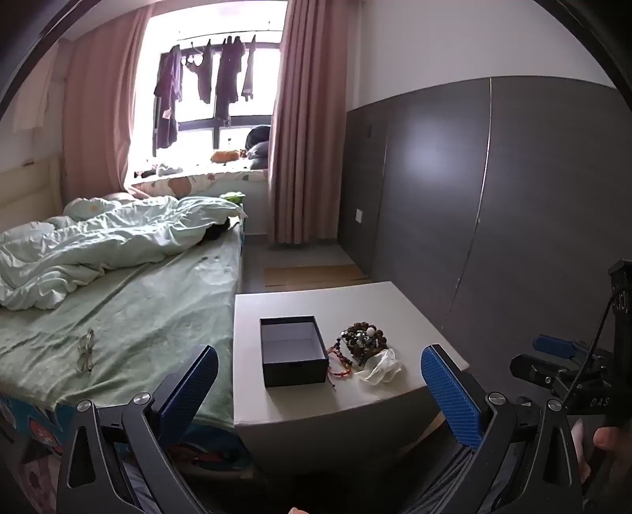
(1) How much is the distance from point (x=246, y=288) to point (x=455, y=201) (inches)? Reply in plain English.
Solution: In the real scene, point (x=246, y=288) and point (x=455, y=201) are separated by 48.8 inches, point to point.
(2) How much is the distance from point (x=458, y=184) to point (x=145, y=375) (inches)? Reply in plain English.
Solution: In the real scene, point (x=458, y=184) and point (x=145, y=375) are separated by 43.4 inches, point to point.
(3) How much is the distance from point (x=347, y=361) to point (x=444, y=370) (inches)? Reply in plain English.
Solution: In the real scene, point (x=347, y=361) and point (x=444, y=370) are separated by 14.3 inches, point to point.
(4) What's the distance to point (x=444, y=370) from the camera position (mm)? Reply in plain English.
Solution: The range from the camera to point (x=444, y=370) is 85 millimeters.
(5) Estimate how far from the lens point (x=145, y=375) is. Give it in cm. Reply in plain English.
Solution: From the viewpoint of this photo, point (x=145, y=375) is 33.5 centimeters away.
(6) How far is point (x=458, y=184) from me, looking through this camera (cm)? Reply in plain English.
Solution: Point (x=458, y=184) sits 77.6 centimeters from the camera.
